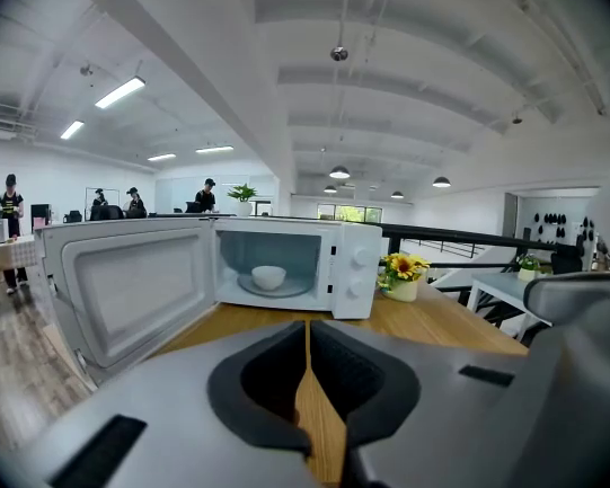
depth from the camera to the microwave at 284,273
That's 0.51 meters.

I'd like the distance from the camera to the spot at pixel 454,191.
I'd say 4.46 meters.

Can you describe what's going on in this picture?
A white microwave with its door wide open stands on a wooden surface, with a white bowl inside and a pot of yellow flowers beside it. The dark-tipped jaws of a gripper reach in from the bottom of the view. Behind is a bright, white-walled room with ceiling lights, where several people in dark clothes and caps can be seen.

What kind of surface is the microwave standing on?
It is standing on a wooden surface with a warm brown colour.

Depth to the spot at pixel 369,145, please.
The spot at pixel 369,145 sits about 4.69 meters away.

